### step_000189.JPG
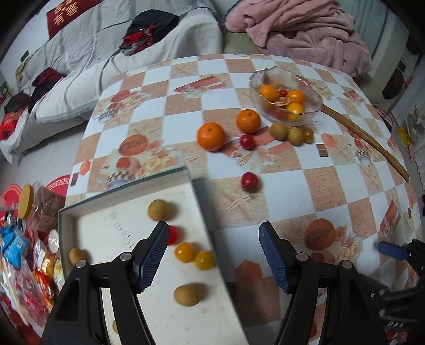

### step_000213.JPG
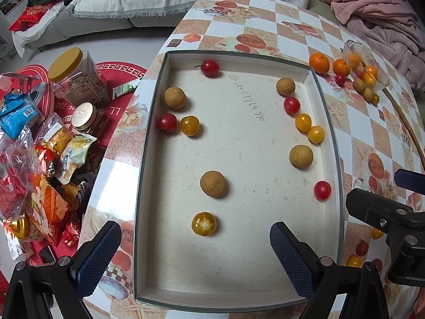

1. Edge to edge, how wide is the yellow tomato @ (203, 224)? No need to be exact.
2 cm
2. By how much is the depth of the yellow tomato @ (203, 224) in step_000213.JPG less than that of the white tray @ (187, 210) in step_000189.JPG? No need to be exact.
3 cm
